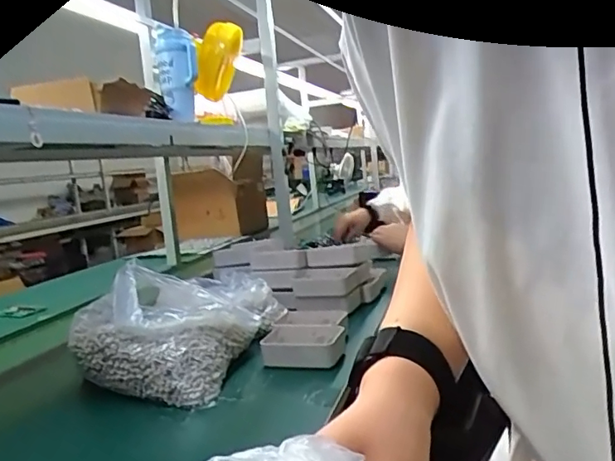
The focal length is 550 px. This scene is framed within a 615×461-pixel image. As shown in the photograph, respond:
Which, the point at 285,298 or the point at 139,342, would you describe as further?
the point at 285,298

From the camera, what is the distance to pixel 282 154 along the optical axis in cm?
181.5

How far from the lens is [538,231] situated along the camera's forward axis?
22.5 cm

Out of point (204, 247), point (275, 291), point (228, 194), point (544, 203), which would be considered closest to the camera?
point (544, 203)

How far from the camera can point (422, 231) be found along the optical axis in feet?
0.915

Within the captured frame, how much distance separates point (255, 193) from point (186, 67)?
149.6cm

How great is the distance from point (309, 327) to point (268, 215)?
1.960m

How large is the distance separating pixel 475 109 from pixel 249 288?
0.917 meters

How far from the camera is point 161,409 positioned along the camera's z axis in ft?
2.617

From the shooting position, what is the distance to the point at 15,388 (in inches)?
35.48

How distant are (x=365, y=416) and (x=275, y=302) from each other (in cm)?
85.7

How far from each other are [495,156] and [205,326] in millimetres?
721

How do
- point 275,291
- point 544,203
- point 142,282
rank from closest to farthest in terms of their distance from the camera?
point 544,203, point 142,282, point 275,291

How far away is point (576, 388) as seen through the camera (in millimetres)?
237

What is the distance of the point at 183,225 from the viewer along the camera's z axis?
7.466 ft

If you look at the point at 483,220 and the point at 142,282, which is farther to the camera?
the point at 142,282

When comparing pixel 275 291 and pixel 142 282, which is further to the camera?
pixel 275 291

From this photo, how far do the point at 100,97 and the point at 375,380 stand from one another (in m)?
0.921

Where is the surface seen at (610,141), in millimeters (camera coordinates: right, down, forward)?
(99, -29, 181)

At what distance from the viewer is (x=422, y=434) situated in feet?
0.891

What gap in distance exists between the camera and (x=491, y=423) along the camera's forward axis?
32.6 centimetres

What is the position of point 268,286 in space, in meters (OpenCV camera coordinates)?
(-0.082, 0.116, 1.151)

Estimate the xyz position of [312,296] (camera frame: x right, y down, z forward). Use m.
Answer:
(0.010, 0.140, 1.175)
